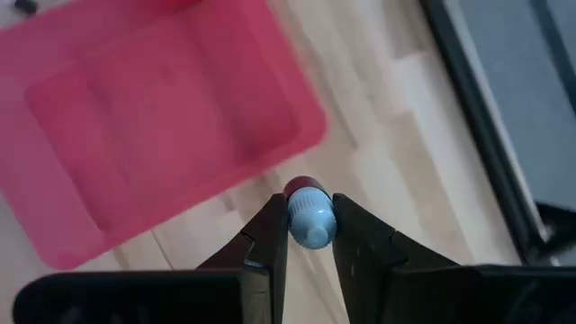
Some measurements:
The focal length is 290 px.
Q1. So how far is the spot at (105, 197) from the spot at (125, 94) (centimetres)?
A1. 10.4 cm

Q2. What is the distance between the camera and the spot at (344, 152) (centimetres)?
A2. 31.6 cm

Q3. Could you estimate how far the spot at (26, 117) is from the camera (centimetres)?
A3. 28.0 cm

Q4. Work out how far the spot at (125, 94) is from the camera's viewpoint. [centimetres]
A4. 28.9 cm

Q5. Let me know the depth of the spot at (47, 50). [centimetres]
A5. 27.9 cm

